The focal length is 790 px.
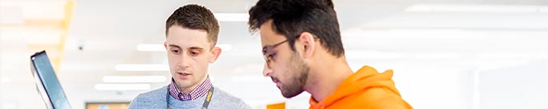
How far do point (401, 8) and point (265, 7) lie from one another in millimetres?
5250

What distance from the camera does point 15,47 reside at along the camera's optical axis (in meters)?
10.1

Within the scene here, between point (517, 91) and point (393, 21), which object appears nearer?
point (393, 21)

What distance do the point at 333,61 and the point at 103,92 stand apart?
20.3 m

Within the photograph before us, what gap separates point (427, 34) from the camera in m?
9.07

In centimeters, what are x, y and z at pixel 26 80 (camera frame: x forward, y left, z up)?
(1737, 555, -58)

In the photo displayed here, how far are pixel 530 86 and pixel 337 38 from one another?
13.0 m

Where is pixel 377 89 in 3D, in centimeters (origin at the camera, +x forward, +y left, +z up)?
(136, -18, -6)

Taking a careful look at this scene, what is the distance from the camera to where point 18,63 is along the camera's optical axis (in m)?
12.7

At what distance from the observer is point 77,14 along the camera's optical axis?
6.81 metres

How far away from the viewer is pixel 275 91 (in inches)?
707

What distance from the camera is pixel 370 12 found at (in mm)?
6825

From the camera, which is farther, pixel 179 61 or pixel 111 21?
pixel 111 21

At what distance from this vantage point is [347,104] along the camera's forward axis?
1.36 meters

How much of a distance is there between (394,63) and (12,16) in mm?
8379

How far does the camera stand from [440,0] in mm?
6163

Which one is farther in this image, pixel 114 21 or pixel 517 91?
pixel 517 91

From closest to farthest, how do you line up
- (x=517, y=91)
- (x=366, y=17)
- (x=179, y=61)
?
1. (x=179, y=61)
2. (x=366, y=17)
3. (x=517, y=91)

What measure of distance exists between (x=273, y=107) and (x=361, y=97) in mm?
8159

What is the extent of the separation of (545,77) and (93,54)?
7.34 m

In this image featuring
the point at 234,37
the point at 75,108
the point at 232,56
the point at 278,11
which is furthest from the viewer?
the point at 75,108

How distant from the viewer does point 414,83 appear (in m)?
16.9

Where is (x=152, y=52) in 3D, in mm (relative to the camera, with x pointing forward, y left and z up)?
(10489, 1635, 28)
